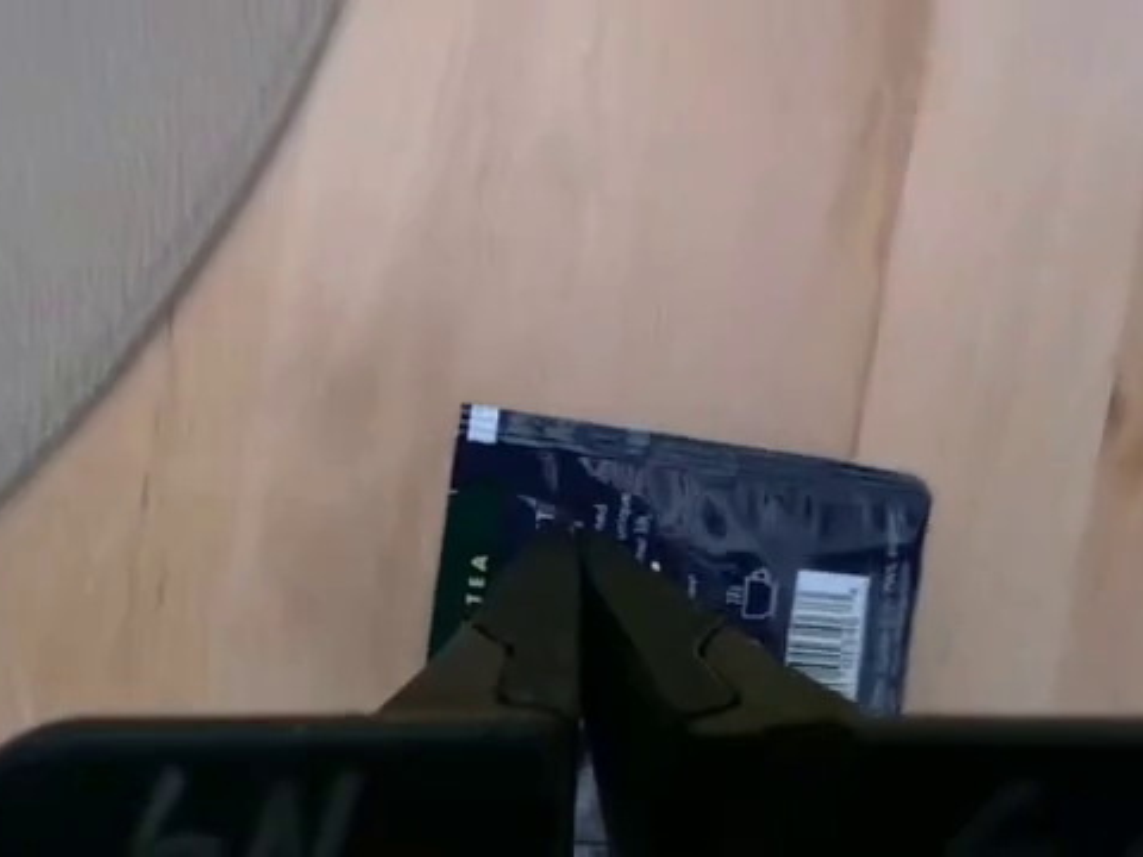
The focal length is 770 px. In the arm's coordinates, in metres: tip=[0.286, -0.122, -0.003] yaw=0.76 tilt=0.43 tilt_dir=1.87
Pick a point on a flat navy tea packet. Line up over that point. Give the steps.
Flat navy tea packet: at (736, 536)
Where the gripper would land: (561, 563)
Offset right in the picture ≈ 0.023 m
Offset up in the picture ≈ 0.005 m
Picture right, in the arm's axes = (cos(yaw), sin(yaw)) = (cos(0.76), sin(0.76)) = (0.725, 0.689)
Picture up, in the arm's axes = (-sin(yaw), cos(yaw)) = (-0.689, 0.725)
Move = offset right × picture right + offset up × picture up = 0.023 × (0.725, 0.689) + 0.005 × (-0.689, 0.725) = (0.013, 0.019) m
Goal = tip + move = (0.286, -0.122) + (0.013, 0.019) = (0.299, -0.103) m
Length of the move = √(0.013² + 0.019²) = 0.023 m
Lined up before the move (within 0.02 m)? 0.023 ≥ 0.02, so no
